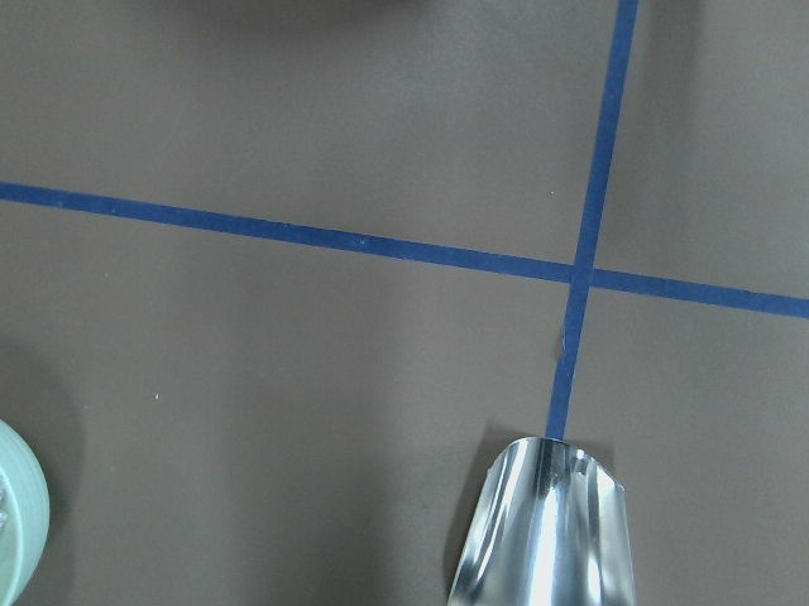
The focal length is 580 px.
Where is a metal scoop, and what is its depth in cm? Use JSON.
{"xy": [549, 535], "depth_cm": 29.8}
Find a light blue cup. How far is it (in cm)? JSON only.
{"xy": [27, 505], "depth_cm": 29.9}
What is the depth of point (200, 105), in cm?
31.7
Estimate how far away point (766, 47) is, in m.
0.301
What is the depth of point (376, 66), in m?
0.311
